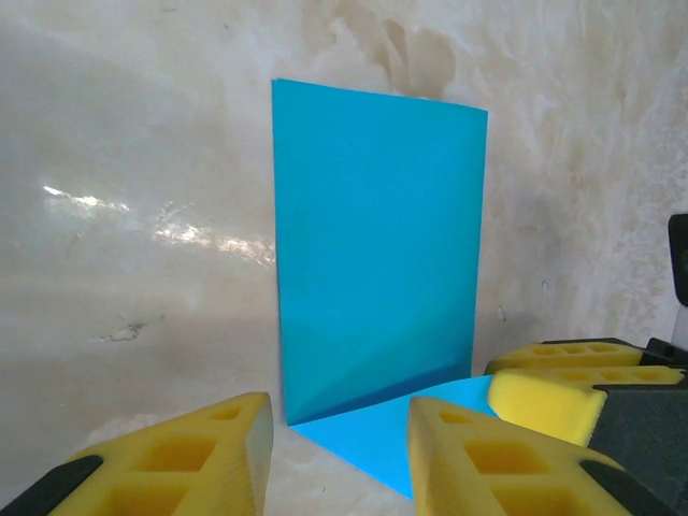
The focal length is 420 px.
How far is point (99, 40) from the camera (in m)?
0.085
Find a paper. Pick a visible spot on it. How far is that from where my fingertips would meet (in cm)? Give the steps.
Where the fingertips would meet: at (340, 416), depth ≈ 9.4 cm
Paper: at (378, 172), depth ≈ 14.3 cm
Forward = object depth - fingertip depth = 14.3 - 9.4 = 4.9 cm
Right of the fingertips ≈ 1.3 cm
Down from the fingertips ≈ -6.4 cm
Distance = sqrt(forward^2 + right^2 + down^2) = sqrt(4.9^2 + 1.3^2 + (-6.4)^2) = 8.2 cm
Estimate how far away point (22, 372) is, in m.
0.085
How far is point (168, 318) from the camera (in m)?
0.103
